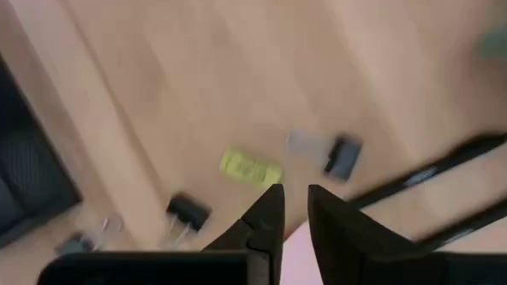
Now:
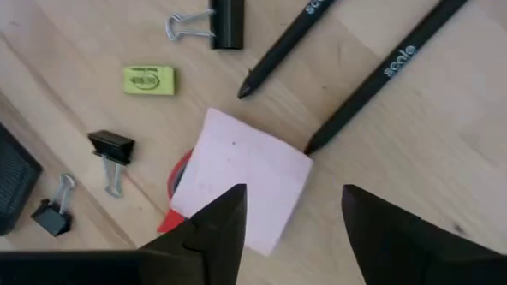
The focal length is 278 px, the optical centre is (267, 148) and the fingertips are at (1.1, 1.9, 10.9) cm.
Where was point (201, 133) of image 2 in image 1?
[295, 230]
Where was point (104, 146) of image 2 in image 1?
[181, 210]
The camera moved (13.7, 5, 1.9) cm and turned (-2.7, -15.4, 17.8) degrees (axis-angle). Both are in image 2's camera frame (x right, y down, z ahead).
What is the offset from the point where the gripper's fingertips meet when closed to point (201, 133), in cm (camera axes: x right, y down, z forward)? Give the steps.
Match in image 1: (295, 230)
Lens distortion: small
Corrected for the turn = (295, 230) rotated by (2.7, 15.4, -17.8) degrees = (397, 197)
Shift in x = 397 − 201 = 196 px
Pixels from centre = 397 − 267 = 130 px
Depth = (focal length × move right − pixels from centre × move ahead) ÷ shift = (278 × 13.7 − 130 × 1.9) ÷ 196 = (3808.6 − 247) ÷ 196 = 3561.6 ÷ 196 = 18.2 cm
Right of the camera = (x − centre x) × depth ÷ focal length = (201 − 267) × 18.2 ÷ 278 = -4.3 cm
Down from the camera = (y − centre y) × depth ÷ focal length = (133 − 148) × 18.2 ÷ 278 = -1.0 cm
Offset = (right, down, depth) − fingertips = (-4.3, -1.0, 18.2) − (1.1, 1.9, 10.9) = (-5.4, -2.9, 7.3) cm
Between the fingers? no
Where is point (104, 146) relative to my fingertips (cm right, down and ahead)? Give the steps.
Match in image 1: (181, 210)
Lens distortion: small
Corrected for the turn = (181, 210) rotated by (2.7, 15.4, -17.8) degrees = (277, 206)
Shift in x = 277 − 104 = 173 px
Pixels from centre = 277 − 267 = 10 px
Depth = (focal length × move right − pixels from centre × move ahead) ÷ shift = (278 × 13.7 − 10 × 1.9) ÷ 173 = (3808.6 − 19) ÷ 173 = 3789.6 ÷ 173 = 21.9 cm
Right of the camera ≈ -13.0 cm
Down from the camera ≈ -0.1 cm
Offset = (right, down, depth) − fingertips = (-13.0, -0.1, 21.9) − (1.1, 1.9, 10.9) = (-14.1, -2.0, 11.0) cm
Between the fingers? no
